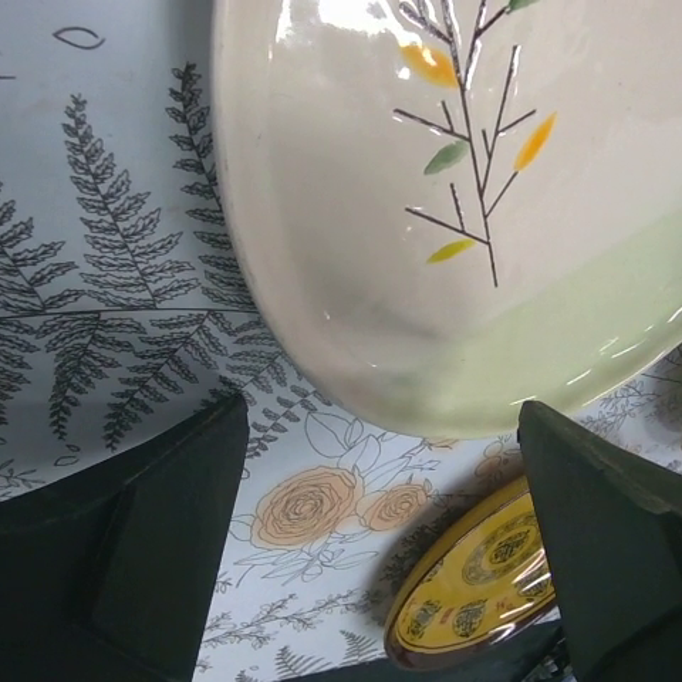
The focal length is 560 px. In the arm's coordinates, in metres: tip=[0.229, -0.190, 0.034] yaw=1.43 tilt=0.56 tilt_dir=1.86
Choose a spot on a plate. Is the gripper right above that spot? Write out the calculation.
Plate: at (493, 199)
Going straight down, the gripper lands at: (371, 400)
Error right in the image: about 0.036 m
Error up in the image: about 0.050 m
Image right, in the arm's axes = (cos(yaw), sin(yaw)) = (cos(1.43), sin(1.43)) = (0.140, 0.990)
Image up, in the arm's axes = (-sin(yaw), cos(yaw)) = (-0.990, 0.140)
Move = error right * image right + error up * image up = 0.036 * (0.140, 0.990) + 0.050 * (-0.990, 0.140) = (-0.044, 0.043) m
Goal = tip + move = (0.229, -0.190) + (-0.044, 0.043) = (0.185, -0.147) m
Distance to move = sqrt((-0.044)^2 + 0.043^2) = 0.062 m
Lined up (within 0.02 m)? 0.062 >= 0.02, so no
